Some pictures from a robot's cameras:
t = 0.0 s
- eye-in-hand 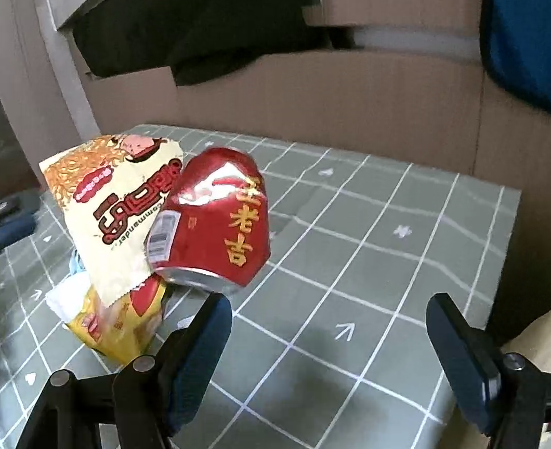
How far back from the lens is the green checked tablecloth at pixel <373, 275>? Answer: 8.5 inches
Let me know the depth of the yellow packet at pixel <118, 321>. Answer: 7.9 inches
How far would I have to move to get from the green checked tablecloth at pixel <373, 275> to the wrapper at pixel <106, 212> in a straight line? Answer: 8.5 inches
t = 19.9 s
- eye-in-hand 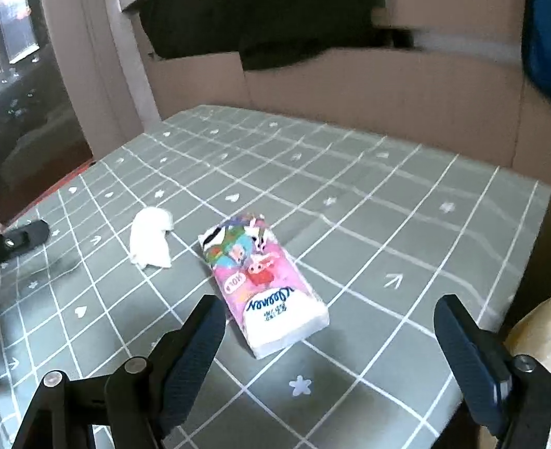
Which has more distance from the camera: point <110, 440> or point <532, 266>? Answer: point <532, 266>
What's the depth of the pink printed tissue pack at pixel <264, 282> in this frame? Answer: 8.1 inches
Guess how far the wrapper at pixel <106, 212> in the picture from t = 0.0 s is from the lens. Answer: 9.5 inches
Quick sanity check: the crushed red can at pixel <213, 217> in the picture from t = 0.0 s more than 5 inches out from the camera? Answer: yes
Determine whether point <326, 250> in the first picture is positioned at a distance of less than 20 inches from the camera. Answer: yes
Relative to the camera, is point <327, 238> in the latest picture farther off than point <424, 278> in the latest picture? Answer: yes
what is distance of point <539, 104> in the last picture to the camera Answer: 8.2 inches
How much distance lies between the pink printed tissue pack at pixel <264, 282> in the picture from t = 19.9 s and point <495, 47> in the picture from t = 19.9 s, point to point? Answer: 11.5 inches
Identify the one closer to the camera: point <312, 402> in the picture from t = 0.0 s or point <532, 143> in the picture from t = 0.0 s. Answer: point <312, 402> in the picture from t = 0.0 s
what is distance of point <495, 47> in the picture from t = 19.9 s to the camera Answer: 8.4 inches
